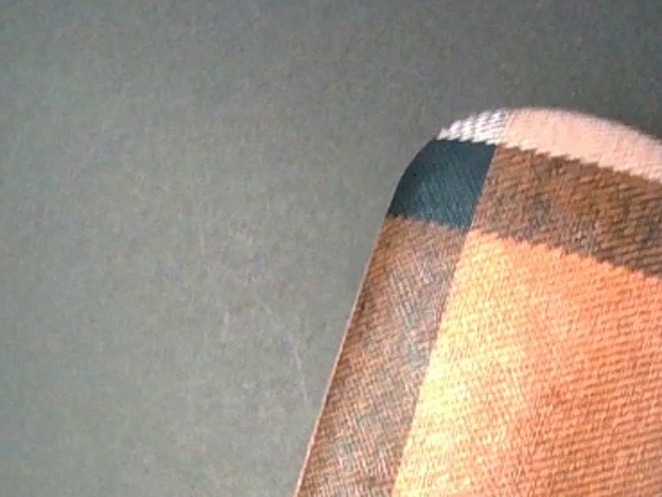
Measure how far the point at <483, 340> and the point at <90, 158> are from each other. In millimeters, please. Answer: About 119 mm.
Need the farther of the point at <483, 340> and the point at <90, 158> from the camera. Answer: The point at <90, 158>.
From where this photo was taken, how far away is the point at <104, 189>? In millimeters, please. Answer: About 198 mm.
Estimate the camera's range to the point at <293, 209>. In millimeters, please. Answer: About 181 mm.
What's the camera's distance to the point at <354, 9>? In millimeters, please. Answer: About 185 mm.
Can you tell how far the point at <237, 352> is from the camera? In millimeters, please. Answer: About 179 mm.
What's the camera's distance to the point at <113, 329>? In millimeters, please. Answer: About 191 mm.
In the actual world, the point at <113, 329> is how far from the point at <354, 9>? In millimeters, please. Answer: About 93 mm.
